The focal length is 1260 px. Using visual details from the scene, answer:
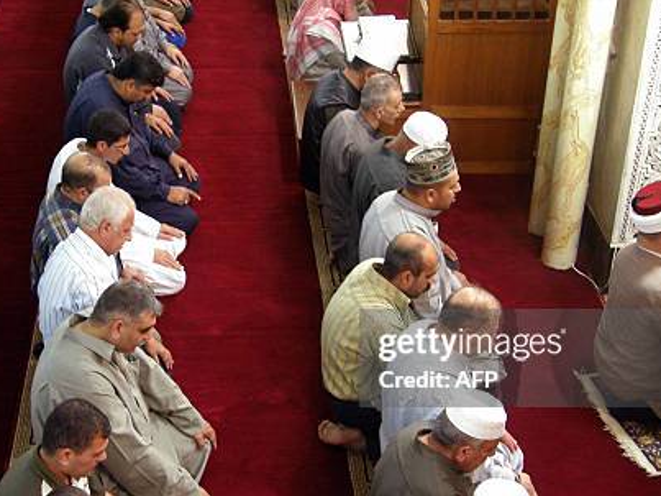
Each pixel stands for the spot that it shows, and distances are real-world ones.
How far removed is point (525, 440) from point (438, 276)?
715 millimetres

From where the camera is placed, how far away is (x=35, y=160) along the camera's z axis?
6.67m

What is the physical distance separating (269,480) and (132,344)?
0.89 meters

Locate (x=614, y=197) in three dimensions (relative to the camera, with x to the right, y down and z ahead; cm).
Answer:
(128, -23, 576)

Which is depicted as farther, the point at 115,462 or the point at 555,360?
the point at 555,360

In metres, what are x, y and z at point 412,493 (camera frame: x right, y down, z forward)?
(0.24, 0.72, 3.73)

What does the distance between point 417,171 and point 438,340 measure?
86cm

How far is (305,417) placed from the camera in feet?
16.2

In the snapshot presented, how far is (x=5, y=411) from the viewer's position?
4.95 metres

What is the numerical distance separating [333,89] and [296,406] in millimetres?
1715

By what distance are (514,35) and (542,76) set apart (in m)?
0.26

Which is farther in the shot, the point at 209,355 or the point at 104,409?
the point at 209,355

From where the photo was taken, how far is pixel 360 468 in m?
4.69

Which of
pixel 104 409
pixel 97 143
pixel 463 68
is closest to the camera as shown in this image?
pixel 104 409

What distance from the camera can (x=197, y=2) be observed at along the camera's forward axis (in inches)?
335

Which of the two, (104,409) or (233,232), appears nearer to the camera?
(104,409)

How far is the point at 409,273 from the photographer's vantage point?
14.4ft

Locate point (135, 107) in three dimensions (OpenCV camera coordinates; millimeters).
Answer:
(-938, -674, 6001)

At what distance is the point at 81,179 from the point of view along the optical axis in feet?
15.9

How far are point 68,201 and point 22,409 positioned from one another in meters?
0.84

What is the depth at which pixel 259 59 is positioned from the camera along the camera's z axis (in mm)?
7728

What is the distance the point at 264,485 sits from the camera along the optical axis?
461 cm

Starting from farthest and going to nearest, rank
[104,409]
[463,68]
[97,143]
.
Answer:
[463,68] > [97,143] > [104,409]
